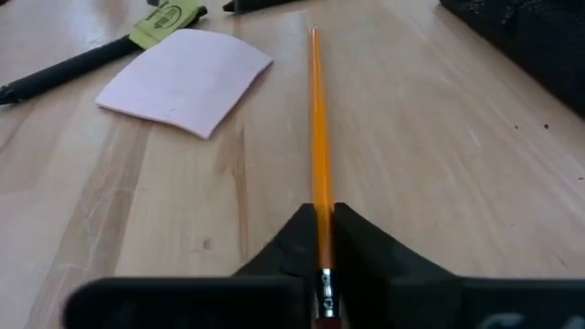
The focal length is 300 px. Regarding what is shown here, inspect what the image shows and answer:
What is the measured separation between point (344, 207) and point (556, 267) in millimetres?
76

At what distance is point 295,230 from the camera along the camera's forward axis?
0.081 m

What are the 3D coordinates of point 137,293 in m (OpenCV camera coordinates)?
(-0.019, 0.015, 0.035)

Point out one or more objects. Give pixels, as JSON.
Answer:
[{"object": "orange pencil", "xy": [318, 119]}]

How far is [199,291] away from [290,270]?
0.027m

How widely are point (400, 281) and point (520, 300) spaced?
0.073ft

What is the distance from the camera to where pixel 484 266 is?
0.340 feet

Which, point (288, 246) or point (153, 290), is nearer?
point (153, 290)

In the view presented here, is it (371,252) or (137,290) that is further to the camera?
(371,252)

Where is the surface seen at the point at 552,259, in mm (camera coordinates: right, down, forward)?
(91, 33, 103)

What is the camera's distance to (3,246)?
0.128m

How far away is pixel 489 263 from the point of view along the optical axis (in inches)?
4.11

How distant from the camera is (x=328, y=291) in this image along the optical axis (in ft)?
0.284

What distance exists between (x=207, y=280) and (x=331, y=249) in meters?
0.065

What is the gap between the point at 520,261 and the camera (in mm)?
103

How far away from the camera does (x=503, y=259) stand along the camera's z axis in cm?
10.5

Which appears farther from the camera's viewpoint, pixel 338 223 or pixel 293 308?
pixel 338 223

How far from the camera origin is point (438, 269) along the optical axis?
6.1 cm
